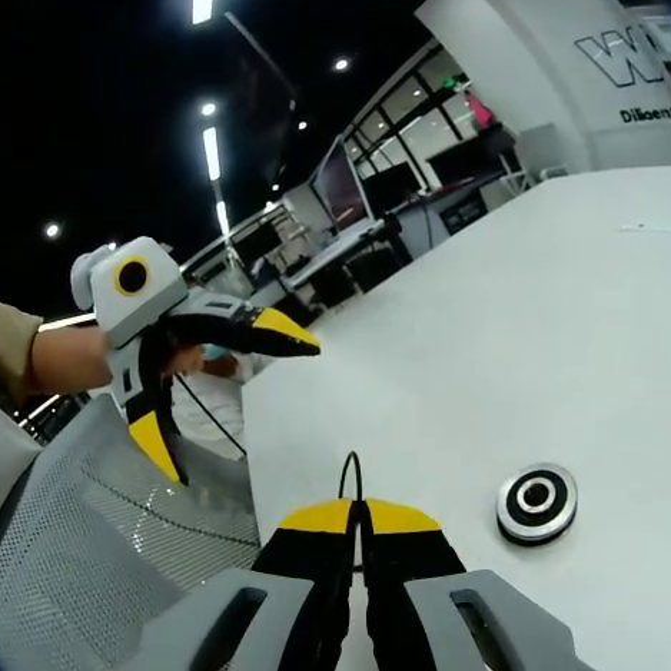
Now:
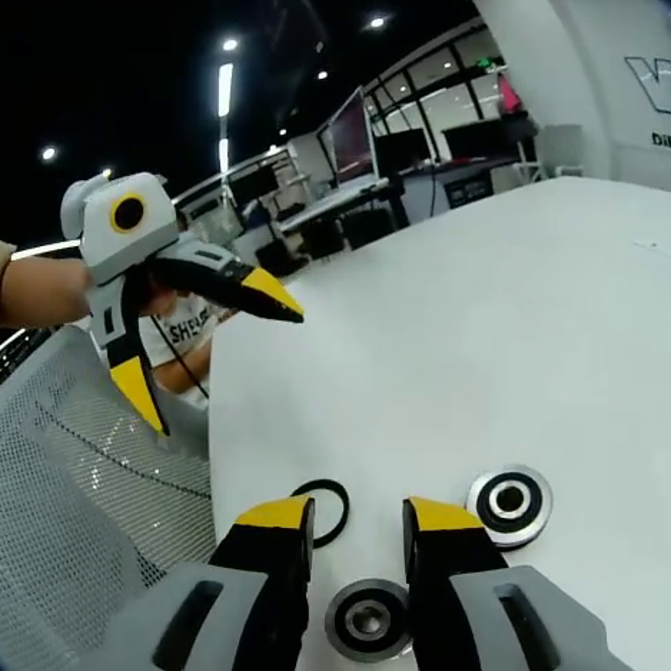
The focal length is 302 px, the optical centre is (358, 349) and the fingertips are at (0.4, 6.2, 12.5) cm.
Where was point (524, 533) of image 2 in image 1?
[552, 526]
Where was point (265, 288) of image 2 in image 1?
[276, 326]
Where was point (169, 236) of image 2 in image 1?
[178, 294]
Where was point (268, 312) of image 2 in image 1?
[283, 350]
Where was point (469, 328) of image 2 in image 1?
[483, 346]
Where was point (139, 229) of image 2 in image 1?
[146, 290]
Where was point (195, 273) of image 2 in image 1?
[208, 326]
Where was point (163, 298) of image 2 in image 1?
[184, 354]
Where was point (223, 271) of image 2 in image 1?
[234, 317]
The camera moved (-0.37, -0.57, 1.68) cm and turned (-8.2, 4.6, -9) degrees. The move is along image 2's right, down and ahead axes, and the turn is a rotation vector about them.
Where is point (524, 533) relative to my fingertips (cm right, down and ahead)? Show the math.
In image 1: (552, 526)
Lens distortion: too large to triangulate
Depth by eye ≈ 9.8 cm
Right of the camera ≈ 7.2 cm
Down from the camera ≈ 8.0 cm
From the fingertips = (right, down, depth) − fingertips = (7.2, 8.0, 9.8) − (0.4, 6.2, 12.5) = (6.8, 1.8, -2.7) cm
Is that point where the fingertips would close? no
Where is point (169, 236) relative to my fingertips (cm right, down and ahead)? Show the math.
In image 1: (178, 294)
Lens distortion: too large to triangulate
Depth by eye ≈ 18.6 cm
Right of the camera ≈ -14.4 cm
Down from the camera ≈ -8.6 cm
From the fingertips = (right, down, depth) − fingertips = (-14.4, -8.6, 18.6) − (0.4, 6.2, 12.5) = (-14.8, -14.8, 6.1) cm
Is that point where the fingertips would close? no
